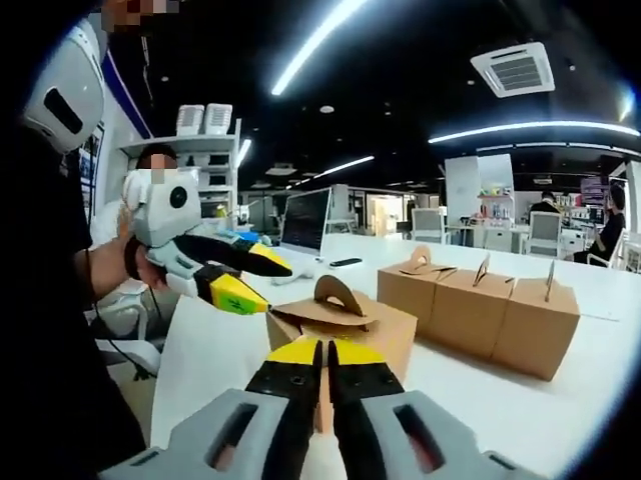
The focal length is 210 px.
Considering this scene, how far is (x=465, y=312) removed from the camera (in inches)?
7.65

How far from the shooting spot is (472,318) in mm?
186

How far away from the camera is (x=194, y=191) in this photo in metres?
0.19

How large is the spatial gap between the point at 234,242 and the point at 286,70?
8.014 feet

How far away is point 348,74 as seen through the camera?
201.6cm

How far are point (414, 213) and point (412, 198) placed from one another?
9.905 feet

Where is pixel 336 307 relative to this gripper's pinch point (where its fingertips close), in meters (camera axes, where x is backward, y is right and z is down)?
(-0.029, -0.002, -0.004)

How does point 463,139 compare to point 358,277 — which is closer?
point 358,277

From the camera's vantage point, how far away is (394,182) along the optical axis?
5232 mm

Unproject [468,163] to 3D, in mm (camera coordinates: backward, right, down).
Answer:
(-4012, 3491, -1893)

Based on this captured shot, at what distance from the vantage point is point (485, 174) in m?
2.93

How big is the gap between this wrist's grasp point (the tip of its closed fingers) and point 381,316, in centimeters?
3.9

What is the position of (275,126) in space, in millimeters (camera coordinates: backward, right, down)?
(-3505, -917, -2175)

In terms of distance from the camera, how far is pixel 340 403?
2.44 inches

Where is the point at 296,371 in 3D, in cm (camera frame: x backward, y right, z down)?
(-7.6, -1.2, 5.5)

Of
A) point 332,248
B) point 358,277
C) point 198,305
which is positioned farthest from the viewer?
point 332,248

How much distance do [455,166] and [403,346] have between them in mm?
5662

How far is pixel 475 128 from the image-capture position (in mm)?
2653

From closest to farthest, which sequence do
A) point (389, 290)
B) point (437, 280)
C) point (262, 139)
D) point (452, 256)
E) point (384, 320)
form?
1. point (384, 320)
2. point (437, 280)
3. point (389, 290)
4. point (452, 256)
5. point (262, 139)

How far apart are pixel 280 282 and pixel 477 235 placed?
4.64m

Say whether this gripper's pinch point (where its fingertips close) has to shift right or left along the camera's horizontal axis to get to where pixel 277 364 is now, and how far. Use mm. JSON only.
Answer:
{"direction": "left", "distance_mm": 32}

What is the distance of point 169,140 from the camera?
154.0 cm

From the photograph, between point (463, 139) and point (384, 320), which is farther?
point (463, 139)

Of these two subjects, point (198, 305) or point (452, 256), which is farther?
point (452, 256)

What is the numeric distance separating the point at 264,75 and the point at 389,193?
13.961ft

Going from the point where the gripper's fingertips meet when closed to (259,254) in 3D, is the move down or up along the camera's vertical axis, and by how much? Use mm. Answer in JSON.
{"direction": "up", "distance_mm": 42}

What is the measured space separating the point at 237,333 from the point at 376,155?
534.8 centimetres
